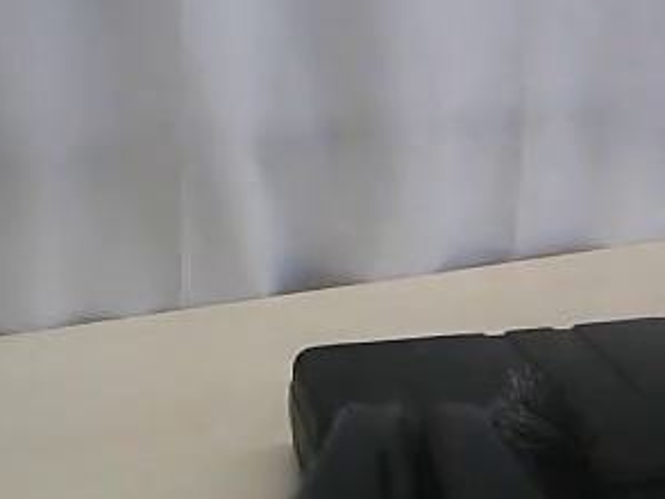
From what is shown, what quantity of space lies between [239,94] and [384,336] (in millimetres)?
172

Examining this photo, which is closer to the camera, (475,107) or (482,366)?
(482,366)

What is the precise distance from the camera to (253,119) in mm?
688

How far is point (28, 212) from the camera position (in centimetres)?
66.6

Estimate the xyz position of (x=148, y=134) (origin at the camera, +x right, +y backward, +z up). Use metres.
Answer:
(-0.108, -0.671, 0.068)

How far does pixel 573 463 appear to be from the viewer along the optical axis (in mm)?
406

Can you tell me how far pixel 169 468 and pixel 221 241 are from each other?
0.198 meters

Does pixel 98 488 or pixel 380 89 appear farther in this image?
pixel 380 89

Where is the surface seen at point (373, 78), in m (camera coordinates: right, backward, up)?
(0.026, -0.706, 0.109)

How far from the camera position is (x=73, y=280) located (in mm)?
691

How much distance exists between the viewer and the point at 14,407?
608 millimetres

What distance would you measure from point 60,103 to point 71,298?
0.122 metres

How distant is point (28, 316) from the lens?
0.690m

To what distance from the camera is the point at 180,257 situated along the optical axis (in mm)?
708

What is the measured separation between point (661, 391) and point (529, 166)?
0.307 metres

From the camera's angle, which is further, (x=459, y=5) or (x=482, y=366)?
(x=459, y=5)

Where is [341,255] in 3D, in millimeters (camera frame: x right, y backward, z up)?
(6, -749, -4)

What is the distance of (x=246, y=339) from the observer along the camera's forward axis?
2.239ft

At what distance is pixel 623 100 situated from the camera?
781 millimetres

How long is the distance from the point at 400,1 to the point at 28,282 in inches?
11.08

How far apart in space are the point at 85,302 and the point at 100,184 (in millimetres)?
77
